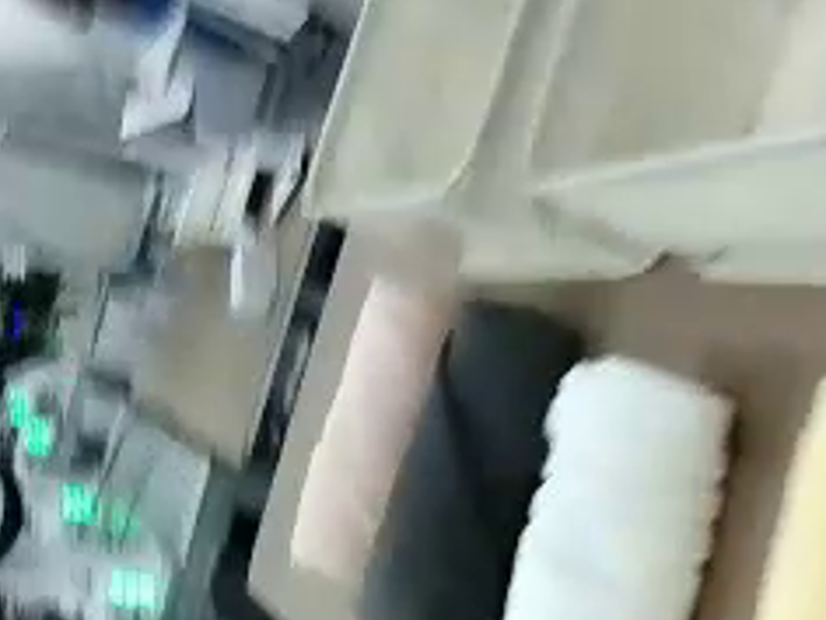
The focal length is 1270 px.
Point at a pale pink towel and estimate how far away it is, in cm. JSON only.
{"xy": [400, 327], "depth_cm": 89.8}
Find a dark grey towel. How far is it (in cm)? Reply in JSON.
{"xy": [456, 520], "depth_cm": 71.6}
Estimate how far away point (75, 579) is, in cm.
202.9
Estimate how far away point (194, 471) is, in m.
2.200
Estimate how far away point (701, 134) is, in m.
0.650
